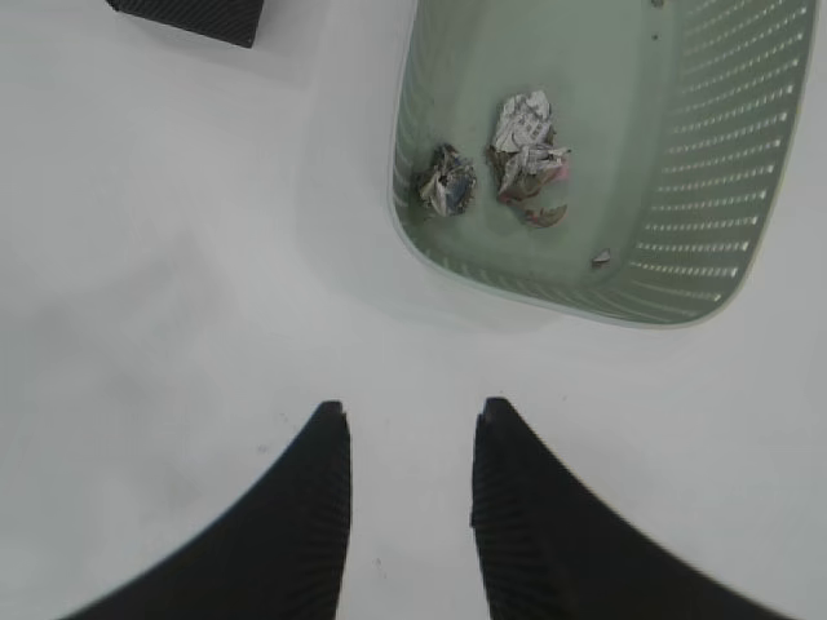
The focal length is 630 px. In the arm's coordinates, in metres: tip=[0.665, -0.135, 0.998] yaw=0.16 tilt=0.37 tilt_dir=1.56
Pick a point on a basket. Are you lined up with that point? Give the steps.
Basket: at (697, 220)
Spot straight below the gripper: (376, 310)
Gap right in the image ≈ 0.148 m
Gap up in the image ≈ 0.045 m
Image right, in the arm's axes = (cos(yaw), sin(yaw)) = (cos(0.16), sin(0.16)) = (0.987, 0.159)
Image up, in the arm's axes = (-sin(yaw), cos(yaw)) = (-0.159, 0.987)
Move = gap right · image right + gap up · image up = 0.148 · (0.987, 0.159) + 0.045 · (-0.159, 0.987) = (0.139, 0.068) m
New position = tip + move = (0.665, -0.135) + (0.139, 0.068) = (0.804, -0.067) m
Distance to move = √(0.139² + 0.068²) = 0.155 m
Lined up (within 0.02 m)? 0.155 ≥ 0.02, so no
